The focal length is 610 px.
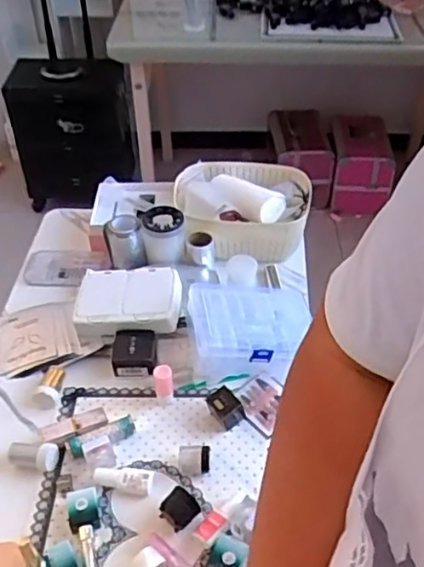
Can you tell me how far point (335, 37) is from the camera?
1.659m

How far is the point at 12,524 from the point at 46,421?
133 millimetres

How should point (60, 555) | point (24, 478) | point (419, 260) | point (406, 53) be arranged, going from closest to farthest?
1. point (419, 260)
2. point (60, 555)
3. point (24, 478)
4. point (406, 53)

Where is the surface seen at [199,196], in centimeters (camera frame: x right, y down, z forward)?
(-1.9, -13.3, 94.1)

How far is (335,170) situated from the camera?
2131 millimetres

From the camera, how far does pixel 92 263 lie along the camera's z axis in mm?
937

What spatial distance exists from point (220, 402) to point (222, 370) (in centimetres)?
6.1

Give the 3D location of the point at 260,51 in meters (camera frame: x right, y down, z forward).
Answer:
(0.130, -0.622, 1.641)

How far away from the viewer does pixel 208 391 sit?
78.4 centimetres

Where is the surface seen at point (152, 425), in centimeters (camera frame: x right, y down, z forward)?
(-7.2, 17.3, 74.8)

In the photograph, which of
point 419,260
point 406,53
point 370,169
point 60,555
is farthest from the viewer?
point 370,169

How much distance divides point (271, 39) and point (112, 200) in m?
0.886

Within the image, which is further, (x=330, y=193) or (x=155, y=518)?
(x=330, y=193)

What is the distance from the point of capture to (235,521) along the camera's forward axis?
634mm

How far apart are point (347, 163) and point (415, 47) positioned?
526 millimetres

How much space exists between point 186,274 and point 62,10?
172.8 centimetres

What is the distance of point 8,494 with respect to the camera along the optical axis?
26.80 inches

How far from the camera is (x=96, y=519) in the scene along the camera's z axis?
0.652 m

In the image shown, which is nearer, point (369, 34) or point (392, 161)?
point (369, 34)

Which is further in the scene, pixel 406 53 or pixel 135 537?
pixel 406 53

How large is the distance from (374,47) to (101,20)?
3.444 feet

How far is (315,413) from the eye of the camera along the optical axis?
0.428m

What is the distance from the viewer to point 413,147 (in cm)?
257.3
